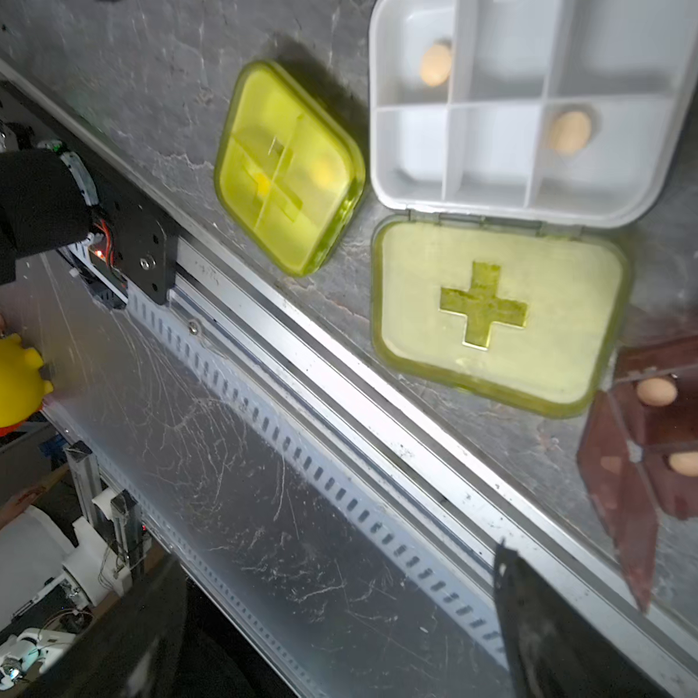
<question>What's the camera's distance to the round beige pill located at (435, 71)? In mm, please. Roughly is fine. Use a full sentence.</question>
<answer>The picture puts the round beige pill located at (435, 71) at a depth of 145 mm.</answer>
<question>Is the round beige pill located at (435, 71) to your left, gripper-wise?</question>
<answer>no</answer>
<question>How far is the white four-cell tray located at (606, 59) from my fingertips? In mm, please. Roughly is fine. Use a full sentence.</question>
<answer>The Euclidean distance from the gripper fingertips to the white four-cell tray is 156 mm.</answer>
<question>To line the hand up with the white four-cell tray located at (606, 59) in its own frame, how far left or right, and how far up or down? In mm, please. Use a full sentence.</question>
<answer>Aligning the claw with the white four-cell tray located at (606, 59) in gripper coordinates takes 77 mm right and 108 mm up.</answer>
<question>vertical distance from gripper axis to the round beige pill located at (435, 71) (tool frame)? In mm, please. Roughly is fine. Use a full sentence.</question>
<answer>Looking through the wrist camera, the vertical separation between the gripper's forward line and the round beige pill located at (435, 71) is 109 mm up.</answer>
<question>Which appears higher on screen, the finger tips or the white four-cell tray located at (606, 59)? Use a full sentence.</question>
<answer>In the image, the white four-cell tray located at (606, 59) appears higher than the finger tips.</answer>
